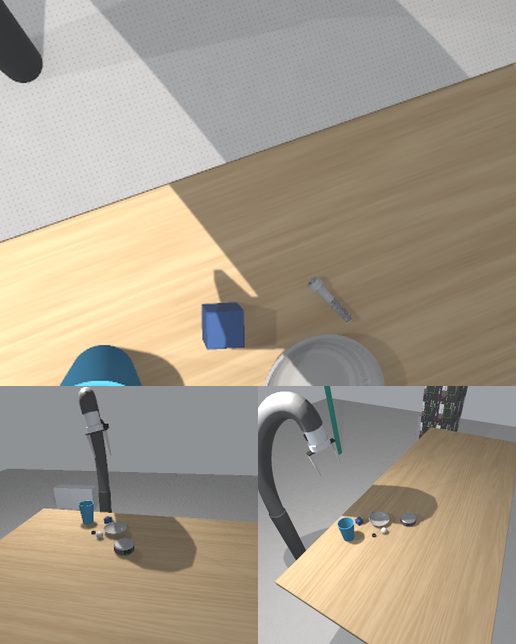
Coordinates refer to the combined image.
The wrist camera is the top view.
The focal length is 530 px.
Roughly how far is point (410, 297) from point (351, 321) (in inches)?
2.41

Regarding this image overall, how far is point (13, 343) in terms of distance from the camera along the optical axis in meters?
0.418

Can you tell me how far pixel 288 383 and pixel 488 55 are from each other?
127.4cm

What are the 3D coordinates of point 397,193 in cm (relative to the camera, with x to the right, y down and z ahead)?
(12.6, 0.1, 49.8)

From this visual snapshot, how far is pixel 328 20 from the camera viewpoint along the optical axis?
136.4 cm

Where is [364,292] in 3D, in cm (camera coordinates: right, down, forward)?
(9.7, 9.1, 49.4)

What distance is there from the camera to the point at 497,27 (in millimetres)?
1481

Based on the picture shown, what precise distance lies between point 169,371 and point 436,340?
253 millimetres

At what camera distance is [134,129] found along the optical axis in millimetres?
1254

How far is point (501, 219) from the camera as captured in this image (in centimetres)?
52.6

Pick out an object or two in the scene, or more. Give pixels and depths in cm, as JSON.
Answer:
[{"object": "block", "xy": [223, 326], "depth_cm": 43.0}, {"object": "bolt", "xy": [329, 298], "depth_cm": 47.5}]

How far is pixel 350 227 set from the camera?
0.488 metres

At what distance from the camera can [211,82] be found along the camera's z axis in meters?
1.296

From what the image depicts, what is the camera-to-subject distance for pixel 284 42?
1.338m
